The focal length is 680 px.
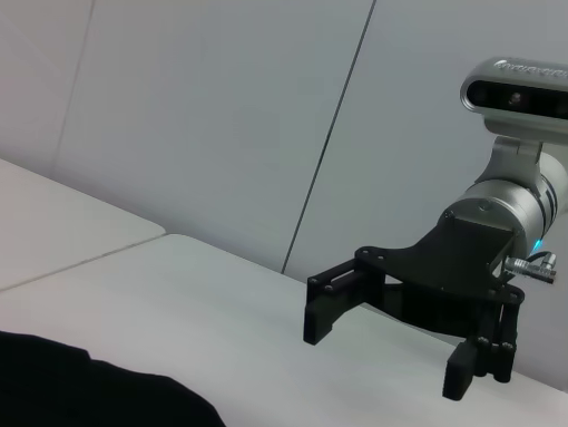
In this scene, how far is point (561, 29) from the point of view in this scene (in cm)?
76.2

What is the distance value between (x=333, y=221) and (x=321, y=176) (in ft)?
0.195

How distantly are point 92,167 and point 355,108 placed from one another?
1.236 ft

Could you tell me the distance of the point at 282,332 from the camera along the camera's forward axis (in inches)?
27.78

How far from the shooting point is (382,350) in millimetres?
748

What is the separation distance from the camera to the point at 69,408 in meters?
0.445

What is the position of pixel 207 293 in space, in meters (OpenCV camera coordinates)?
(-0.083, 0.088, 0.740)

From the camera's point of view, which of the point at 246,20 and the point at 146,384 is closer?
the point at 146,384

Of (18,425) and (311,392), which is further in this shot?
(311,392)

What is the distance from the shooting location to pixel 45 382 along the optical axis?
1.529ft

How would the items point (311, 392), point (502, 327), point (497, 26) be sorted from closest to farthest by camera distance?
point (502, 327)
point (311, 392)
point (497, 26)

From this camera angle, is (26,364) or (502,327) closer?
(502,327)

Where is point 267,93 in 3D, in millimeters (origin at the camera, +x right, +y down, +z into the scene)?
(-21, -154, 863)

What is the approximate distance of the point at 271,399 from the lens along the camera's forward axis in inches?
22.27

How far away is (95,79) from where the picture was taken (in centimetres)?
92.2

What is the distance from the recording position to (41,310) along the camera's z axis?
1.920ft

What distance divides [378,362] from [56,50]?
59.8 cm

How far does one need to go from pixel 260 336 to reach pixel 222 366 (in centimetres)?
9.0

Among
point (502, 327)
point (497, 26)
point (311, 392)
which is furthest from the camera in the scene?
point (497, 26)

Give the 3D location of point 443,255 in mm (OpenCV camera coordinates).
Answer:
(92, 24, 394)

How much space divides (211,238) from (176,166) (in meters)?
0.107

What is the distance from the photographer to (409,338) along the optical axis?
2.673ft

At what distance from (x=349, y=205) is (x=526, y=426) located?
0.322 m
